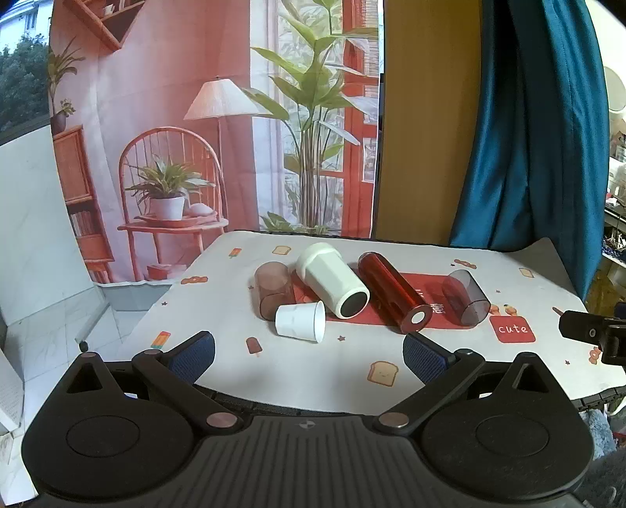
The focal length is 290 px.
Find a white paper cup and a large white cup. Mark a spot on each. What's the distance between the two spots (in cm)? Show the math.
White paper cup: pixel (301, 320), depth ≈ 44.1 cm
Large white cup: pixel (320, 267), depth ≈ 52.2 cm
Gap across the image ≈ 8.7 cm
Depth gap = 52.2 − 44.1 = 8.1 cm
Distance = √(gap across the image² + depth gap²) = √(8.7² + 8.1²) = 11.9 cm
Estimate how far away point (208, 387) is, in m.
0.379
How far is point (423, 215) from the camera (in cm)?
82.0
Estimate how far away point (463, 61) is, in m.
0.527
